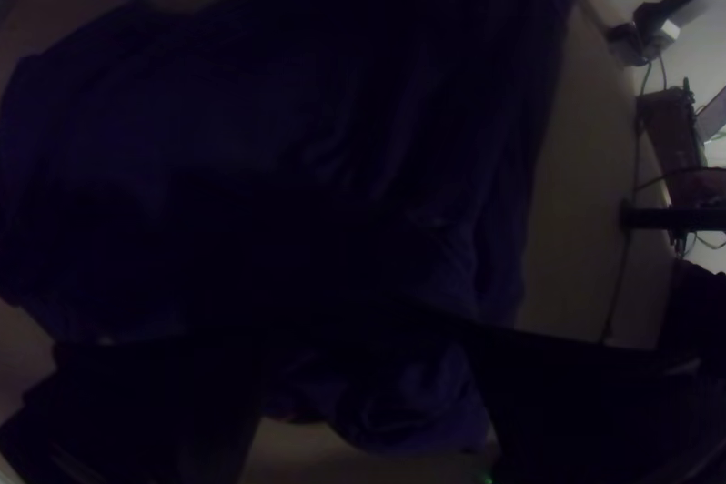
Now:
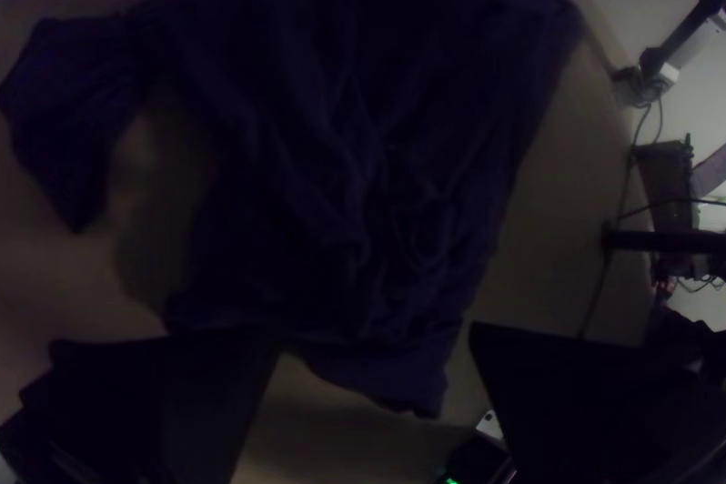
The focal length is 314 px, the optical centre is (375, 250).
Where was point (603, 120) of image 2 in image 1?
[607, 89]
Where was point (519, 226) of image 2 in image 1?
[539, 238]
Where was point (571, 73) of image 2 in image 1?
[569, 45]
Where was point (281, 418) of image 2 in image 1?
[333, 475]
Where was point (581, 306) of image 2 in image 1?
[606, 293]
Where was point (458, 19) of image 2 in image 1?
[446, 17]
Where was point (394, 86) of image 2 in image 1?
[389, 131]
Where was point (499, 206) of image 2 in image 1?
[519, 234]
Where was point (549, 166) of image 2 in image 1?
[562, 161]
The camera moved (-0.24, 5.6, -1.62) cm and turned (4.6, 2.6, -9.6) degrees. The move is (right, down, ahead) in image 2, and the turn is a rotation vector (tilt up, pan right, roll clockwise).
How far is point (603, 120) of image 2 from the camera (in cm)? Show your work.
Match in image 1: (607, 89)
Lens distortion: too large to triangulate
Estimated depth ≈ 37.5 cm
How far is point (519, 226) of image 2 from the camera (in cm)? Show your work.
Match in image 1: (539, 238)
Lens distortion: too large to triangulate
Estimated depth ≈ 27.6 cm
